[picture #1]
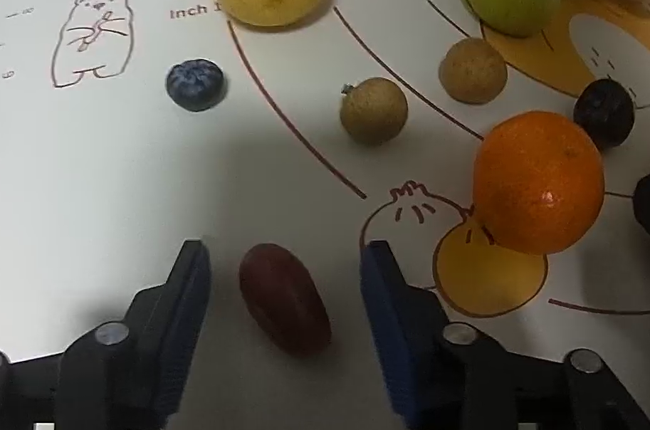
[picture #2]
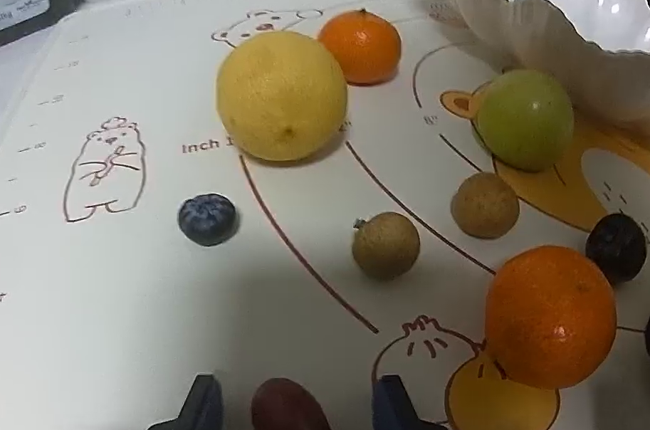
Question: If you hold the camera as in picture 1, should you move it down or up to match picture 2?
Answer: up

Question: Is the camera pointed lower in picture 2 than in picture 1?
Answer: no

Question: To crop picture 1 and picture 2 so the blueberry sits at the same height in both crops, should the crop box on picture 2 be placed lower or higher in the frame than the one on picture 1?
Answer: lower

